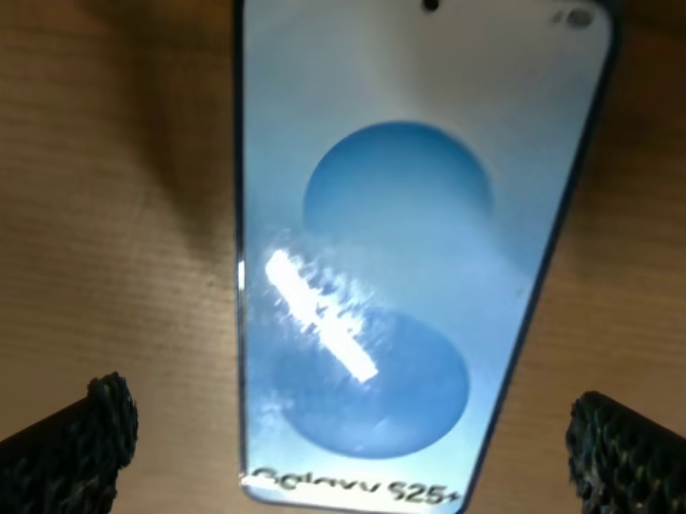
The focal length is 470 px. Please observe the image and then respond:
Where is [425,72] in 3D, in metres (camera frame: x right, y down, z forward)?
(0.017, -0.037, 0.093)

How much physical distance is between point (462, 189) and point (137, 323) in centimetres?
9.7

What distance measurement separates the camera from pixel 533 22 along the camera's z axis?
0.290 feet

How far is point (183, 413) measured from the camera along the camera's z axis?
15.0 centimetres

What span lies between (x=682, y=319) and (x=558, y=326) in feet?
0.111

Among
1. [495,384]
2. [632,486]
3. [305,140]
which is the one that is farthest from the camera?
[495,384]

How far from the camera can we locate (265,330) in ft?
0.405

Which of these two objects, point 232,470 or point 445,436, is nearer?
point 445,436

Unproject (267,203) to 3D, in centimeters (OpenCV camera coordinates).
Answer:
(-1.7, -1.2, 10.7)

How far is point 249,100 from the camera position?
9.7 centimetres

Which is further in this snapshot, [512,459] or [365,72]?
[512,459]

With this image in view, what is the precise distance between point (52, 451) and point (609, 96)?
0.129 metres

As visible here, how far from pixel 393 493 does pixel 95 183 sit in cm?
12.8

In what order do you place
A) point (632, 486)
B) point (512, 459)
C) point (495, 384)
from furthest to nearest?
point (512, 459) > point (495, 384) > point (632, 486)

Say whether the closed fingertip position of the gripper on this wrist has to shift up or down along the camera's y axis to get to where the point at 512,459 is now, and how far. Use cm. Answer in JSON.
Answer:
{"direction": "down", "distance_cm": 3.4}

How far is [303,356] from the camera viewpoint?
0.415 feet

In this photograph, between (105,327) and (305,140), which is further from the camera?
(105,327)

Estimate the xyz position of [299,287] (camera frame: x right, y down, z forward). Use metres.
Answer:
(-0.011, 0.008, 0.117)

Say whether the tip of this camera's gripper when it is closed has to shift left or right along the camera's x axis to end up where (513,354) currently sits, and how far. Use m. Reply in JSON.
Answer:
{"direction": "right", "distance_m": 0.045}

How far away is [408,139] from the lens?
0.323 feet

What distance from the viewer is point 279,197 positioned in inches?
4.18

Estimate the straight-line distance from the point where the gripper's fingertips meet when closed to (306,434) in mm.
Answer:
51

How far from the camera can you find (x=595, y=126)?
0.104m

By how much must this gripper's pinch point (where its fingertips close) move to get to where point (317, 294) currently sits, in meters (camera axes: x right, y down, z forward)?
(-0.007, -0.024, 0.022)

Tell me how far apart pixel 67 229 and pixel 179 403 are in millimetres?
63

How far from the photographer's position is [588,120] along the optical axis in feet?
0.312

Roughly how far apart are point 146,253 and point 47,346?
0.048m
